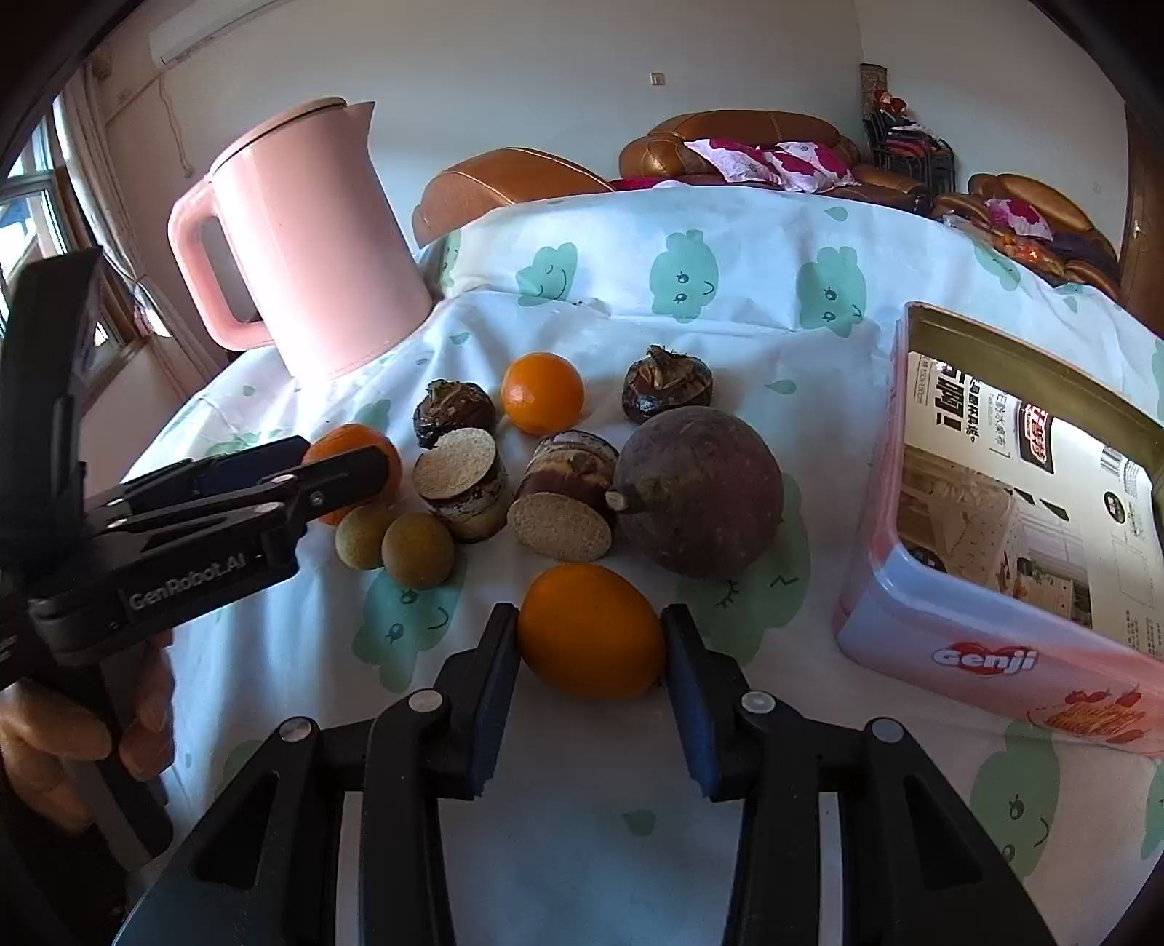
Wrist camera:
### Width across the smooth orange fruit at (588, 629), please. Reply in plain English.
For the smooth orange fruit at (588, 629), the width is 3.6cm.

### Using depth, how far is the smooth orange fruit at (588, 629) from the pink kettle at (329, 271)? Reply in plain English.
The vector from the smooth orange fruit at (588, 629) to the pink kettle at (329, 271) has a length of 30.4cm.

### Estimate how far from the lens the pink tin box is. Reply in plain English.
The z-distance from the camera to the pink tin box is 7.9cm.

